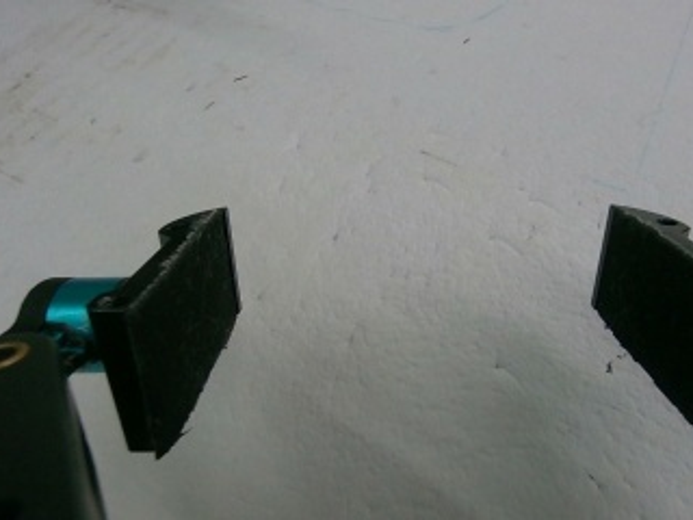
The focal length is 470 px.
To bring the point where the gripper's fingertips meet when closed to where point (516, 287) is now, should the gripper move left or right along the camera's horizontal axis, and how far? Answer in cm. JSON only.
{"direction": "right", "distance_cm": 3.0}

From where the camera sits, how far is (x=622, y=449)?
101 millimetres

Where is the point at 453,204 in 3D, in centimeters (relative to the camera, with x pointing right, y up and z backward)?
(3.3, 1.7, -14.4)

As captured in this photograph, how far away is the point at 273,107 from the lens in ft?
0.575

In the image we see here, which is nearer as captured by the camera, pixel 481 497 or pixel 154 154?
pixel 481 497

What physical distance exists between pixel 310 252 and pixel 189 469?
64mm

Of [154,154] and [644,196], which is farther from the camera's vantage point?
[154,154]

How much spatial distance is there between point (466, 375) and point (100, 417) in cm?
8.9

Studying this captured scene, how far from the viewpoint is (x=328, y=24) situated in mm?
200

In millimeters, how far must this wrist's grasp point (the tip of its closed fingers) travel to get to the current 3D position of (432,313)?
16

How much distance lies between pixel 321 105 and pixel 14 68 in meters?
0.133

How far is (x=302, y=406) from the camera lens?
11.5 centimetres

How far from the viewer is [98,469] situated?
0.370 ft

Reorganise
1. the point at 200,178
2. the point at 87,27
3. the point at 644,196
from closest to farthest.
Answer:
1. the point at 644,196
2. the point at 200,178
3. the point at 87,27

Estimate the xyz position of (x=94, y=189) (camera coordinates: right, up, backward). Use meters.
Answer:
(-0.083, 0.023, -0.161)

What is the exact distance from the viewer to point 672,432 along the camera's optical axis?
0.333 ft

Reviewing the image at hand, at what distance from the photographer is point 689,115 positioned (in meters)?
0.154

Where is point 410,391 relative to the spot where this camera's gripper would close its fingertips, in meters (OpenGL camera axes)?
(-0.001, -0.024, -0.003)

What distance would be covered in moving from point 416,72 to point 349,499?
148mm

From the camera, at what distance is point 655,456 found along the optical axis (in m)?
0.099

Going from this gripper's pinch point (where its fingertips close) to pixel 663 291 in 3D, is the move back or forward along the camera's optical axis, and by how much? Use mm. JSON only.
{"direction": "back", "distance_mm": 31}

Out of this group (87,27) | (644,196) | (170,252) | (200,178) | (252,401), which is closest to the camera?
(170,252)

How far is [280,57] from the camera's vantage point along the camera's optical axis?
7.52 inches

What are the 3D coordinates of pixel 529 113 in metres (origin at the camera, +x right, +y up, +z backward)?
(0.065, 0.052, -0.162)

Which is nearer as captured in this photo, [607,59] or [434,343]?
[434,343]

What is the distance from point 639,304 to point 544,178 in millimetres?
68
